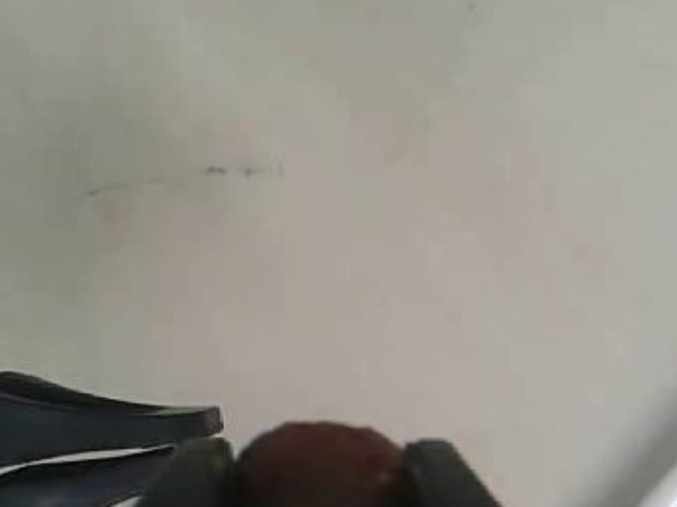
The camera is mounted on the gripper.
Behind the point at 260,488, at a greater camera distance, sits the point at 432,280, by 0.243 metres.
Measured from the camera, the point at 410,458 is 0.111 metres away.
The distance from the camera to the point at 398,496 is 0.107 metres.
The point at 492,430 has a depth from the camera of 0.315 metres.
The distance from the camera to the point at 578,332 is 0.302 metres.
